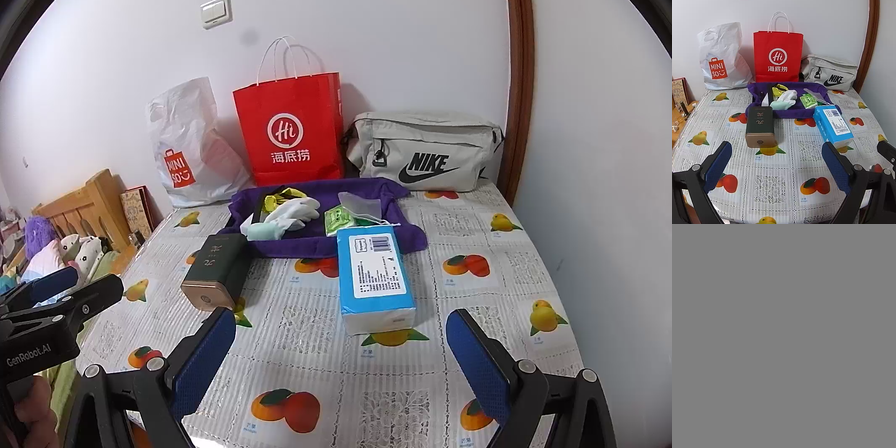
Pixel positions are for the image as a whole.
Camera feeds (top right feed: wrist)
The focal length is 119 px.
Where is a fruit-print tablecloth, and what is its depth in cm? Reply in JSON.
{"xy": [769, 178], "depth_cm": 27.2}
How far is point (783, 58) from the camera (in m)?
0.522
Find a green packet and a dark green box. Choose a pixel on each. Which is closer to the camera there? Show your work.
Green packet: at (808, 101), depth: about 47.1 cm
Dark green box: at (760, 125), depth: about 32.8 cm
Comparison: 32.8 < 47.1
Closer to the camera: dark green box
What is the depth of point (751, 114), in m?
0.363
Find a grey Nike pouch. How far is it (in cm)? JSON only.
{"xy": [830, 72], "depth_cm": 55.5}
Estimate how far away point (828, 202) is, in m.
0.214
